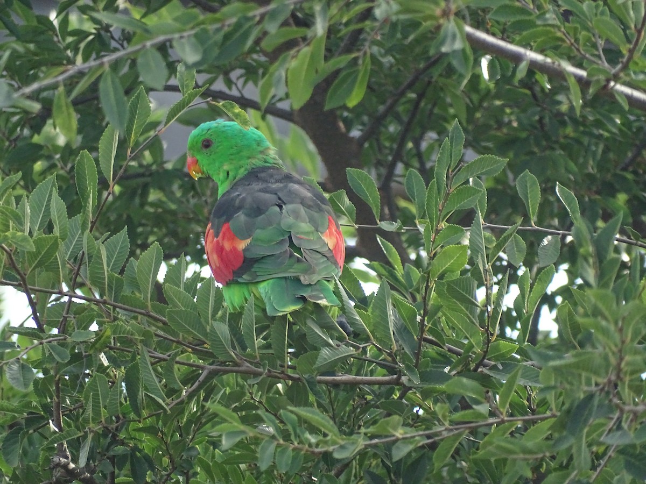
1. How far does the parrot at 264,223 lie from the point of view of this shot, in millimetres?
1092 mm
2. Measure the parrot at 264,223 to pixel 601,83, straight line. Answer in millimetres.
377 mm
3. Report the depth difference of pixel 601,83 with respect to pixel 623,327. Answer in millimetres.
147 mm
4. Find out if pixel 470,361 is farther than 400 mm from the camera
yes
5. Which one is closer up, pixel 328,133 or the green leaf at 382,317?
the green leaf at 382,317
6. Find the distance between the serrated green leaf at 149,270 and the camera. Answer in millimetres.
899 mm
